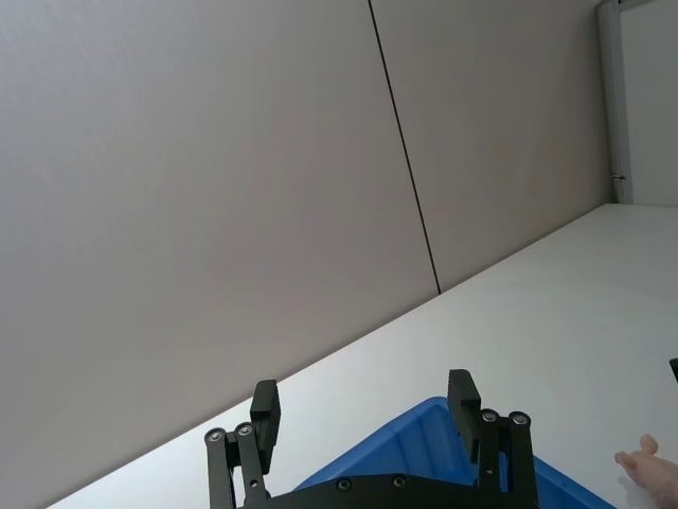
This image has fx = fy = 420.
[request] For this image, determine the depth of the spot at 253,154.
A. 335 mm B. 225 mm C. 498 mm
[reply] C. 498 mm
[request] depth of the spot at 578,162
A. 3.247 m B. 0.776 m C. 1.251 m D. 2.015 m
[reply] B. 0.776 m
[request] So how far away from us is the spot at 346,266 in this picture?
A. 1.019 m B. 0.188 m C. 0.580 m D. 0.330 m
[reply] C. 0.580 m
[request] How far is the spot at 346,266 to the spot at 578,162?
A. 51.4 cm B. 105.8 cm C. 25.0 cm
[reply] A. 51.4 cm
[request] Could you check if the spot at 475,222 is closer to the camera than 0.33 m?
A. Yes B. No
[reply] B. No
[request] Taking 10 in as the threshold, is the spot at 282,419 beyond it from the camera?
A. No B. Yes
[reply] B. Yes
